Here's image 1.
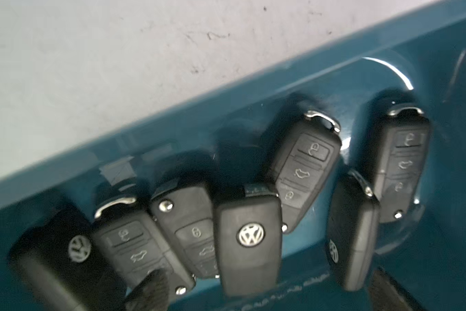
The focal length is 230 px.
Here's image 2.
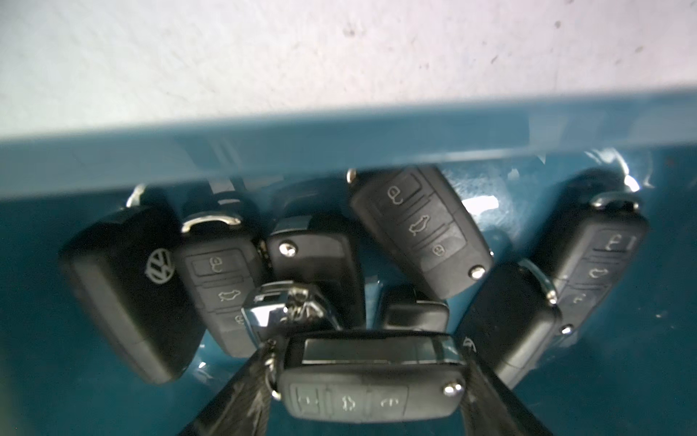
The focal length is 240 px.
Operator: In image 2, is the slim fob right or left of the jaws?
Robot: left
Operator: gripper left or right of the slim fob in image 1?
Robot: right
